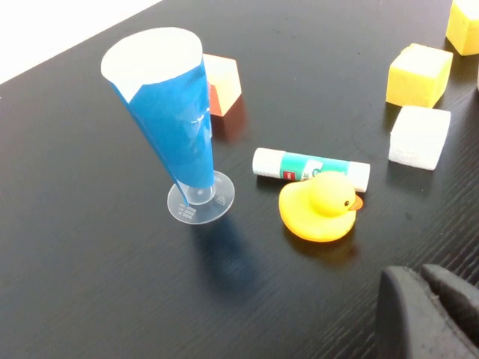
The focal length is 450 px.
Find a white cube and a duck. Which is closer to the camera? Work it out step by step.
White cube: pixel (420, 130), depth ≈ 32.0 cm
Duck: pixel (318, 206), depth ≈ 28.7 cm
Depths: 28.7 < 32.0
Closer to the camera: duck
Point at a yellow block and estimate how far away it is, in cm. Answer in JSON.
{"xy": [418, 78], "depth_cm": 34.8}
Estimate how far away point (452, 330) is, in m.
0.083
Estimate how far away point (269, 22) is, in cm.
51.5
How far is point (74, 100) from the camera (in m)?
0.473
